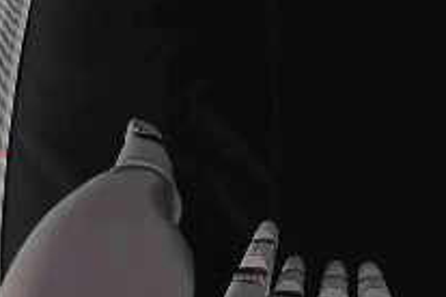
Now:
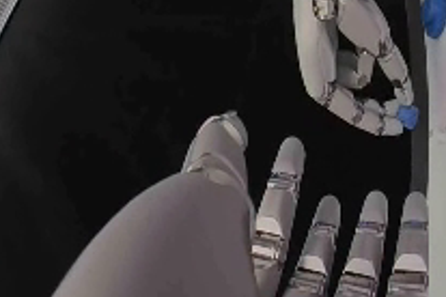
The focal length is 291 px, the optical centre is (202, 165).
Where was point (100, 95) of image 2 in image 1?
[127, 95]
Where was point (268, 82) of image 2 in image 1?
[300, 17]
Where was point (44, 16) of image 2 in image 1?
[53, 35]
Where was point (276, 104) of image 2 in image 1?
[316, 39]
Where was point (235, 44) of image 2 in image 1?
out of view
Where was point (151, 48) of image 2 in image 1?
[166, 25]
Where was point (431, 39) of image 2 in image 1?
out of view
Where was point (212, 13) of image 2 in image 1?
out of view
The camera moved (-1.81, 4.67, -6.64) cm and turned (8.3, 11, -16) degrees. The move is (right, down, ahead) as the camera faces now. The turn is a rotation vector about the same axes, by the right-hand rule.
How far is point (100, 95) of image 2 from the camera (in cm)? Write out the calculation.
Match in image 1: (127, 95)
Lens distortion: too large to triangulate
Depth ≈ 81.4 cm
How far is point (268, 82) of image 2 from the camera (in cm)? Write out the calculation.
Match in image 1: (300, 17)
Lens distortion: too large to triangulate
Depth ≈ 65.0 cm
